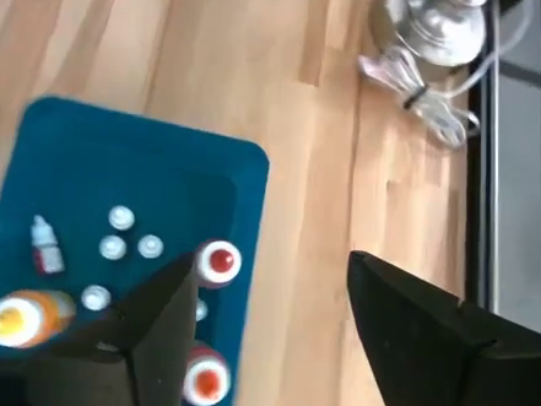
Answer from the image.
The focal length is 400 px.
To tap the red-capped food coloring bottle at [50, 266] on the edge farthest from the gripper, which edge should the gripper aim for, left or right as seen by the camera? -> Left.
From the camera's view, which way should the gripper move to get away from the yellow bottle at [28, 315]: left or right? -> Right.
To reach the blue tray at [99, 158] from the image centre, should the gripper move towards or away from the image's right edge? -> Away from.
